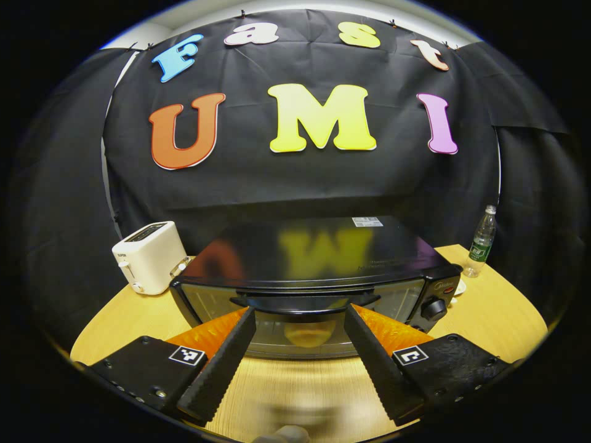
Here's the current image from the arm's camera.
distance to the white toaster located at (149, 256) minus distance to the door handle located at (306, 302):
8 inches
farther item, the spot at (340, 149) vs the black electric oven located at (312, 259):
the spot at (340, 149)
deeper of the spot at (154, 251) and the spot at (380, 119):
the spot at (380, 119)
